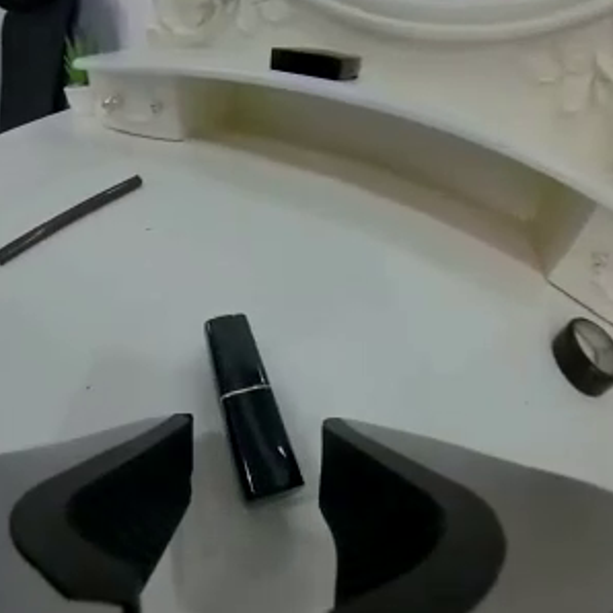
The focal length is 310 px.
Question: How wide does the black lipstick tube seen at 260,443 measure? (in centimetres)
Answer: ~2.0 centimetres.

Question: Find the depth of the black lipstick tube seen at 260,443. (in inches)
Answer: ~3.9 inches.

